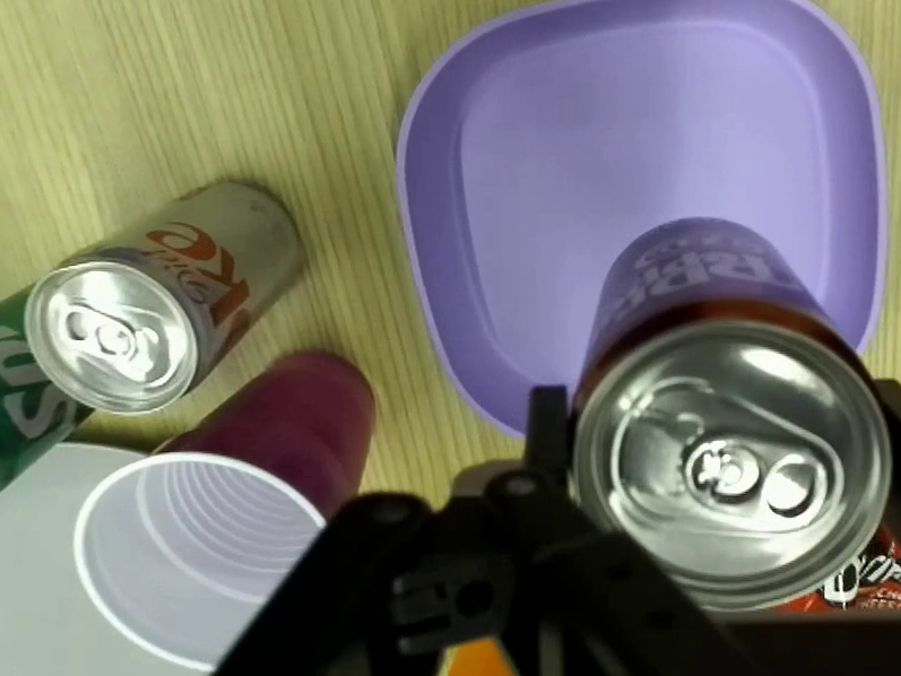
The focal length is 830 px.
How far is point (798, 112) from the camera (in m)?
0.33
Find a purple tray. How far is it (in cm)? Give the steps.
Position in the image: (649, 104)
Opposite edges: (409, 249), (880, 131)
Apparent span = √((880 − 409)² + (249 − 131)²) = 486 px
Real span ≈ 18.4 cm
Distance from the camera = focal length × real span ÷ apparent span = 830 × 18.4 ÷ 486 = 31.4 cm
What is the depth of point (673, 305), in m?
0.14
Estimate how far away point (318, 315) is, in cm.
37.5
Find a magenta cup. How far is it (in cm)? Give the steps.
Position in the image: (197, 528)
Opposite edges: (115, 626), (333, 356)
Apparent span = √((333 − 115)² + (626 − 356)²) = 347 px
Real span ≈ 13.6 cm
Distance from the camera = focal length × real span ÷ apparent span = 830 × 13.6 ÷ 347 = 32.5 cm
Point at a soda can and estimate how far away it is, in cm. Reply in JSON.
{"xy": [146, 305], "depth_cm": 25.9}
